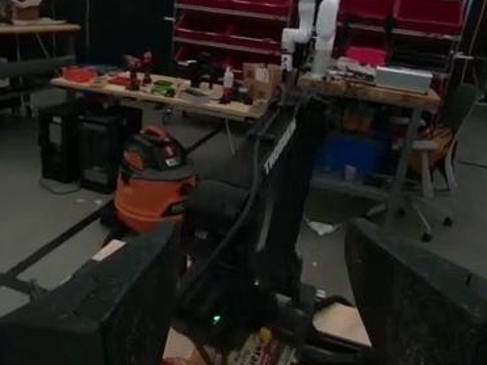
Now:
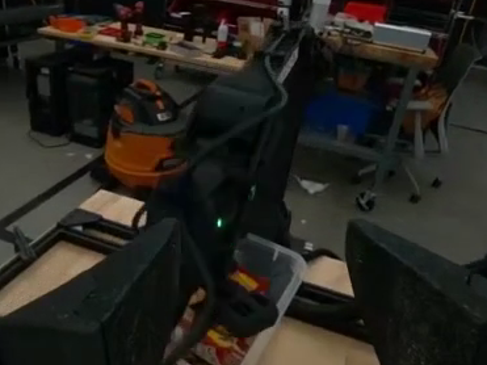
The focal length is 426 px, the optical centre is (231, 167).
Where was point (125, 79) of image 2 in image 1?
[134, 126]
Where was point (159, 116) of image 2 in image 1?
[168, 161]
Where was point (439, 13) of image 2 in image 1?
[439, 54]
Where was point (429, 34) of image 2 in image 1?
[430, 76]
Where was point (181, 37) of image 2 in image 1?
[188, 84]
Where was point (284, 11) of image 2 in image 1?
[287, 57]
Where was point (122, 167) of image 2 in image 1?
[132, 212]
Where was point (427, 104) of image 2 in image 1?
[432, 143]
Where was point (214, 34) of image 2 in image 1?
[220, 80]
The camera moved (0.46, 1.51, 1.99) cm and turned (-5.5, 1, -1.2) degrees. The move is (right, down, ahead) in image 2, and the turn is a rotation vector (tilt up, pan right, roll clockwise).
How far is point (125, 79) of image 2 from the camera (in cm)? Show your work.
Same point in image 1: (134, 126)
Lens distortion: small
Without the rotation = (134, 126) rotated by (5.5, -1, 1.2) degrees = (126, 82)
Shift in y = 82 - 79 = 3 px, too small to triangulate
Depth ≈ 313.1 cm
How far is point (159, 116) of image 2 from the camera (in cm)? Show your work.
Same point in image 1: (168, 161)
Lens distortion: small
Without the rotation = (168, 161) rotated by (5.5, -1, 1.2) degrees = (161, 118)
Shift in x = 161 - 159 = 2 px, too small to triangulate
Depth ≈ 242.7 cm
